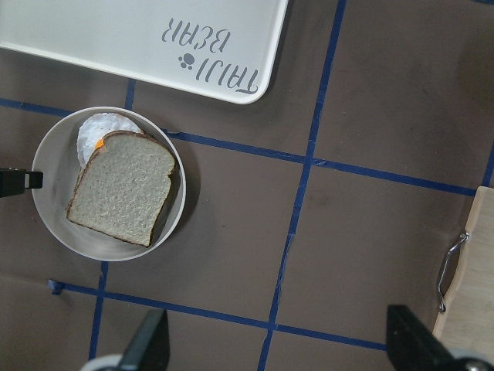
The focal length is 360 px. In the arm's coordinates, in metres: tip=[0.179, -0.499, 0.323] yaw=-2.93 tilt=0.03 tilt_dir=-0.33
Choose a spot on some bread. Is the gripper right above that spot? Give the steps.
Bread: at (124, 185)
Spot straight below the gripper: (264, 209)
Gap right in the picture ≈ -0.179 m
Gap up in the picture ≈ 0.038 m
Picture right, in the arm's axes = (cos(yaw), sin(yaw)) = (cos(-2.93), sin(-2.93)) = (-0.978, -0.210)
Picture up, in the arm's axes = (-sin(yaw), cos(yaw)) = (0.210, -0.978)
Move = gap right · picture right + gap up · picture up = -0.179 · (-0.978, -0.210) + 0.038 · (0.210, -0.978) = (0.183, 0.000) m
Target = tip + move = (0.179, -0.499) + (0.183, 0.000) = (0.362, -0.499) m
Distance to move = √(0.183² + 0.000²) = 0.183 m
Lined up (within 0.02 m)? 0.183 ≥ 0.02, so no
